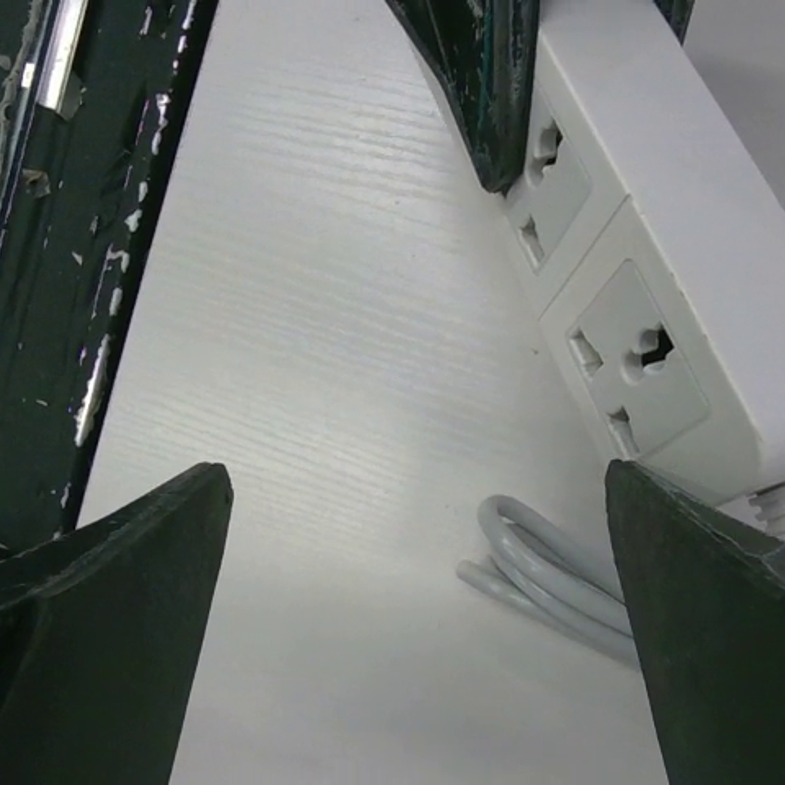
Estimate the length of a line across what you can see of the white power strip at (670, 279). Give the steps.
Real size ≈ 5.4 cm
Edges: (553, 352), (782, 210)
Size in the image = √((782 − 553)² + (352 − 210)²) = 269 px
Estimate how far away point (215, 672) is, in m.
0.28
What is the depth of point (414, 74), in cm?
27.1
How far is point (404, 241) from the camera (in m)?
0.27
